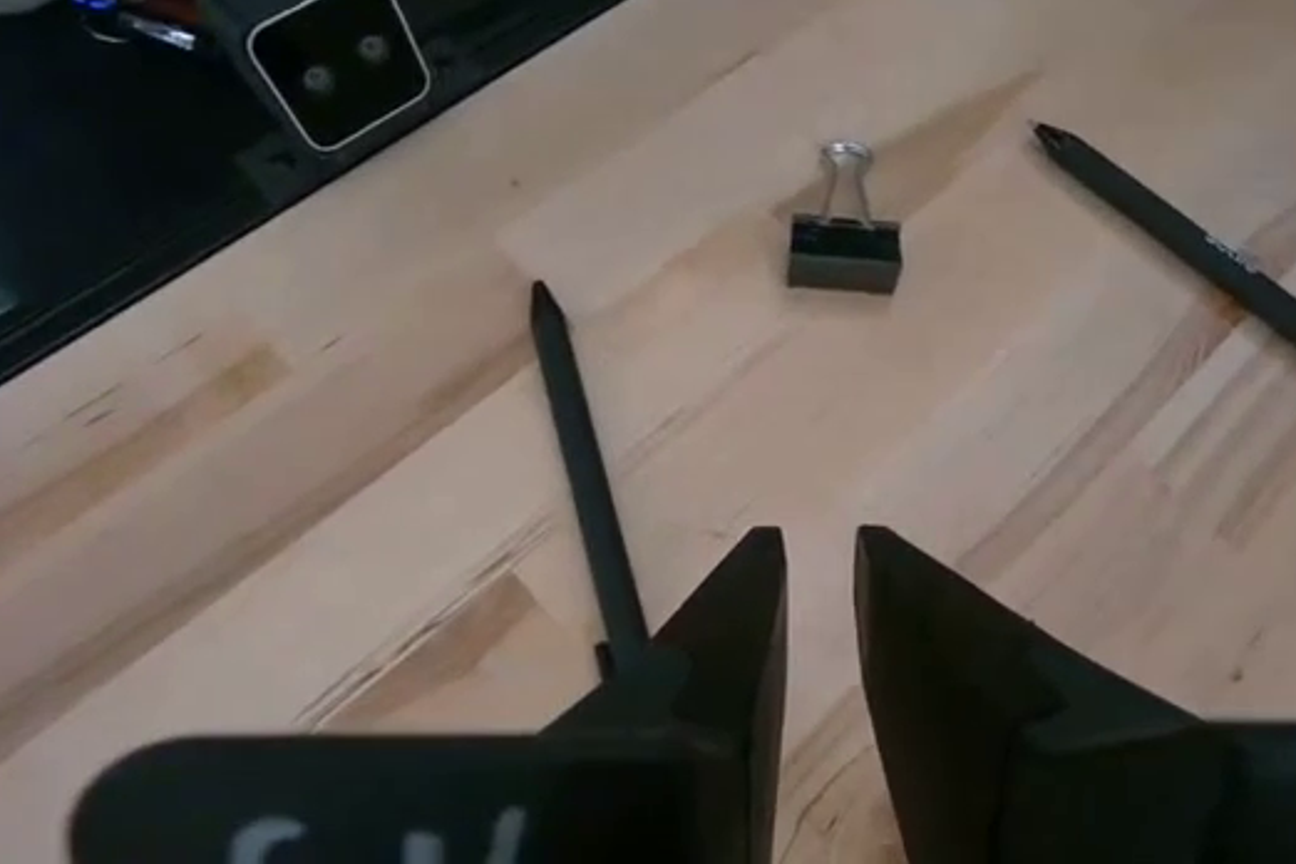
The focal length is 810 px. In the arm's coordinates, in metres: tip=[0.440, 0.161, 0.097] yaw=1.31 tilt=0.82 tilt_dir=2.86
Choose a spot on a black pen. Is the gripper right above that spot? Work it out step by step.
Black pen: at (574, 468)
Going straight down, the gripper lands at: (781, 670)
Gap right in the picture ~ -0.055 m
Gap up in the picture ~ 0.050 m
Picture right, in the arm's axes = (cos(yaw), sin(yaw)) = (cos(1.31), sin(1.31)) = (0.258, 0.966)
Picture up, in the arm's axes = (-sin(yaw), cos(yaw)) = (-0.966, 0.258)
Move = gap right * picture right + gap up * picture up = -0.055 * (0.258, 0.966) + 0.050 * (-0.966, 0.258) = (-0.062, -0.040) m
Target = tip + move = (0.440, 0.161) + (-0.062, -0.040) = (0.378, 0.121) m
Length of the move = sqrt((-0.062)**2 + (-0.040)**2) = 0.074 m
Lined up (within 0.02 m)? 0.074 >= 0.02, so no
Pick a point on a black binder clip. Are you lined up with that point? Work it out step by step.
Black binder clip: at (842, 239)
Going straight down, the gripper lands at: (781, 670)
Gap right in the picture ~ 0.017 m
Gap up in the picture ~ 0.118 m
Picture right, in the arm's axes = (cos(yaw), sin(yaw)) = (cos(1.31), sin(1.31)) = (0.258, 0.966)
Picture up, in the arm's axes = (-sin(yaw), cos(yaw)) = (-0.966, 0.258)
Move = gap right * picture right + gap up * picture up = 0.017 * (0.258, 0.966) + 0.118 * (-0.966, 0.258) = (-0.110, 0.047) m
Target = tip + move = (0.440, 0.161) + (-0.110, 0.047) = (0.330, 0.208) m
Length of the move = sqrt((-0.110)**2 + 0.047**2) = 0.120 m
Lined up (within 0.02 m)? 0.120 >= 0.02, so no
